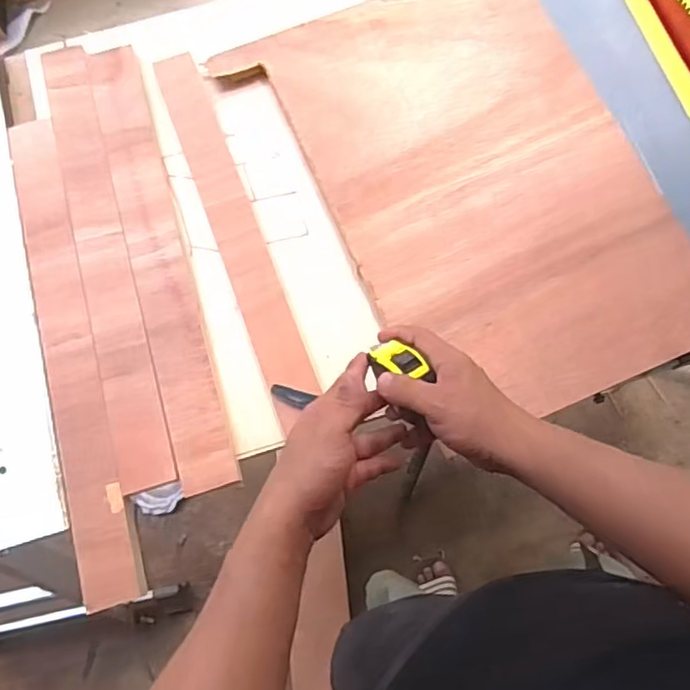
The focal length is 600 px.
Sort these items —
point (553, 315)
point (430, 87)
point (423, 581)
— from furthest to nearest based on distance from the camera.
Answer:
point (423, 581), point (430, 87), point (553, 315)

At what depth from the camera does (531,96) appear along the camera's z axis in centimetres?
68.0

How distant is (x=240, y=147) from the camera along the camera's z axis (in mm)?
713

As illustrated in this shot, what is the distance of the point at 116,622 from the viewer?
135.8 cm

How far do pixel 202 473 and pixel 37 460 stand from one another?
0.168 m

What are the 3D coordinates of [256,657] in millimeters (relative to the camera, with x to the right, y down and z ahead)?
(-56, 200, 388)

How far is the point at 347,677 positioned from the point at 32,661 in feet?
3.695

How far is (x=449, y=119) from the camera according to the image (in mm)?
678

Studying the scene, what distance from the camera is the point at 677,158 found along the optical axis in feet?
2.235

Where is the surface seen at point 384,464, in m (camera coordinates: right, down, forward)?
(0.033, 0.099, 0.501)

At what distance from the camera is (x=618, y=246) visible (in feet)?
2.013

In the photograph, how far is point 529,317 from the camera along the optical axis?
0.606 metres

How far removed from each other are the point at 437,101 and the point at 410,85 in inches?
1.47

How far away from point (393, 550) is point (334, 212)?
0.953 m

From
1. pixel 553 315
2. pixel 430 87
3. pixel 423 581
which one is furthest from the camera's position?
pixel 423 581

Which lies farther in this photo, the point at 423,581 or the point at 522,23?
the point at 423,581

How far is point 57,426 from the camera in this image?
60.3 centimetres

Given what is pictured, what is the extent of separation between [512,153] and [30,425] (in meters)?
0.582

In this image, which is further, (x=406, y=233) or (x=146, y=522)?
(x=146, y=522)

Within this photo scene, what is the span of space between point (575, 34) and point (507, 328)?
1.373 ft

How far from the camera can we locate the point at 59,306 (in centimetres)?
64.5

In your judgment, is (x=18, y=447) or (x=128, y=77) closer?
(x=18, y=447)

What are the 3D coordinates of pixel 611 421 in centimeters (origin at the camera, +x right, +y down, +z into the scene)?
(62.3, 17.8, 139.4)
